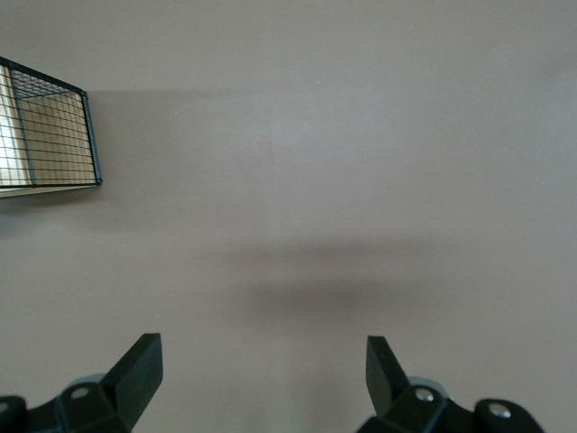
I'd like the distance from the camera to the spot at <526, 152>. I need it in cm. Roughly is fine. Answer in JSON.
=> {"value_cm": 55}
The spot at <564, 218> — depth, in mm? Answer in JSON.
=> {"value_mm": 556}
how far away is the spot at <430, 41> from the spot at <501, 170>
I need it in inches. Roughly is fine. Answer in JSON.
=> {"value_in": 9}
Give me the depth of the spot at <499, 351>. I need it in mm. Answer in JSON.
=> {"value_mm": 590}
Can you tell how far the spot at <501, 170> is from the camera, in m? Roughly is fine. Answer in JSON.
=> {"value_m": 0.55}
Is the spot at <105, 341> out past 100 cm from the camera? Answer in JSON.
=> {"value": false}
